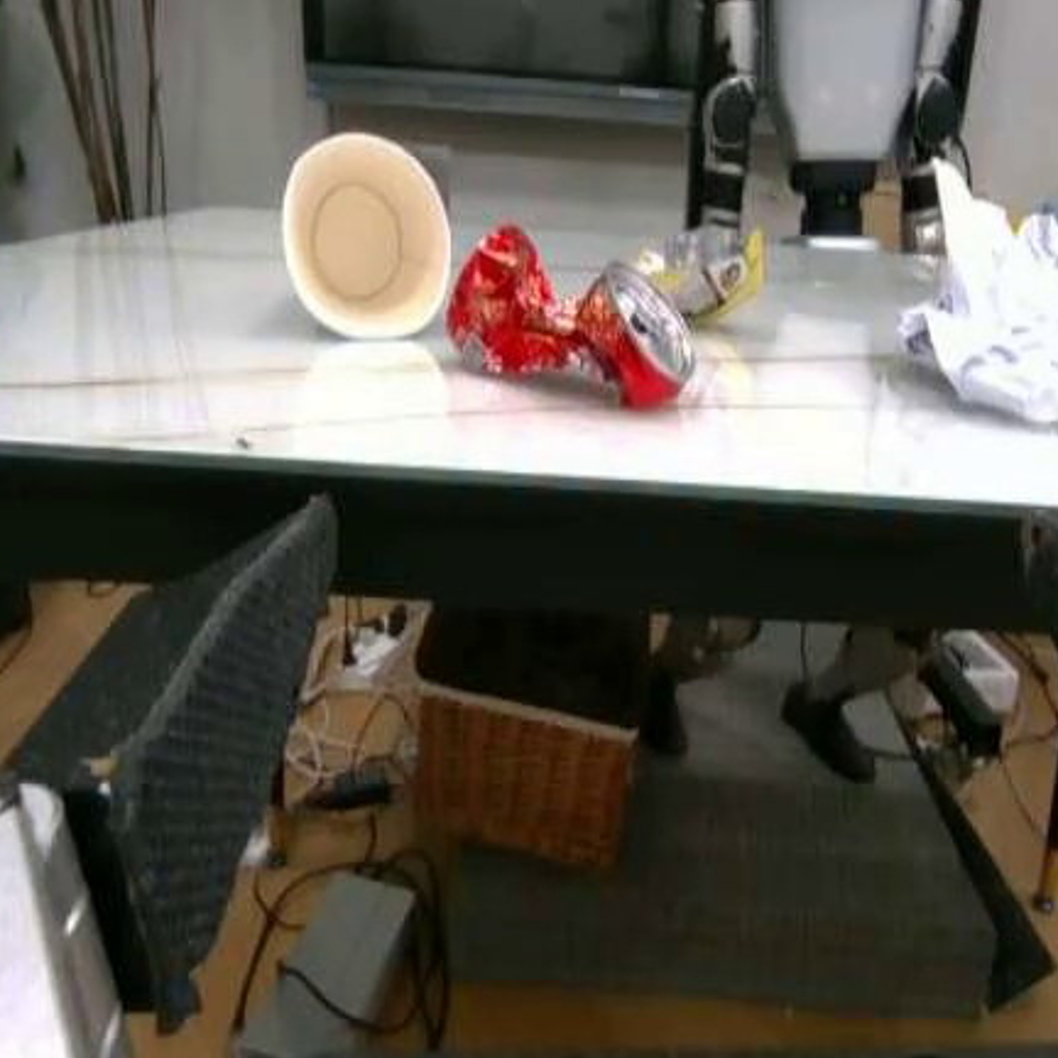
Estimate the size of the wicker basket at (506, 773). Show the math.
Physical span ≈ 29.0 cm
Edges: (420, 754), (625, 801)
Apparent span = √((625 - 420)² + (801 - 754)²) = 210 px
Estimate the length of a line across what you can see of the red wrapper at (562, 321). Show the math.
Physical span ≈ 12.3 cm
Edges: (456, 282), (688, 369)
Apparent span = √((688 - 456)² + (369 - 282)²) = 248 px
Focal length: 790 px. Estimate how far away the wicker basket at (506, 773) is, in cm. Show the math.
Depth = focal length × physical span / apparent span = 790 × 29.0 / 210 = 109.1 cm
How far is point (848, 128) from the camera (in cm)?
107.4
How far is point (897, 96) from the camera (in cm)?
108.0
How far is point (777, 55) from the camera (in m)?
1.090
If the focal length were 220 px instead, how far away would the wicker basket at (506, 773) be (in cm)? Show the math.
Depth = focal length × physical span / apparent span = 220 × 29.0 / 210 = 30.4 cm
